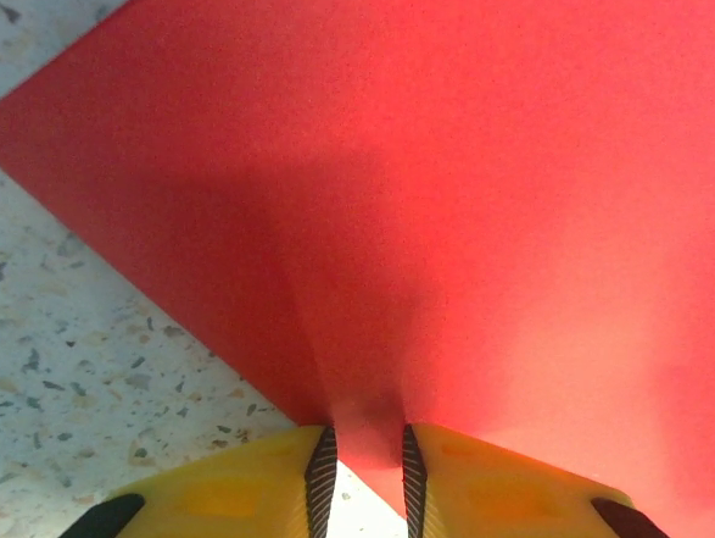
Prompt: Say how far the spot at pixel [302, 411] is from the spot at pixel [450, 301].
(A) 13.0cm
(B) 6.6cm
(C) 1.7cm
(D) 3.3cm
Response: (D)

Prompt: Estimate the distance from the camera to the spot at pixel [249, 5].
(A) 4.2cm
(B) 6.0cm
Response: (B)

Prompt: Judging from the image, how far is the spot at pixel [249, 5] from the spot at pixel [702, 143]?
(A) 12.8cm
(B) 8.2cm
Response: (B)

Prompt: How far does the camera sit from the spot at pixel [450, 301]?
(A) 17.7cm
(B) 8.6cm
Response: (B)

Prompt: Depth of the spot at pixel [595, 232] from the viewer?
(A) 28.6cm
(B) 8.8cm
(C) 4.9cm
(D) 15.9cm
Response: (B)

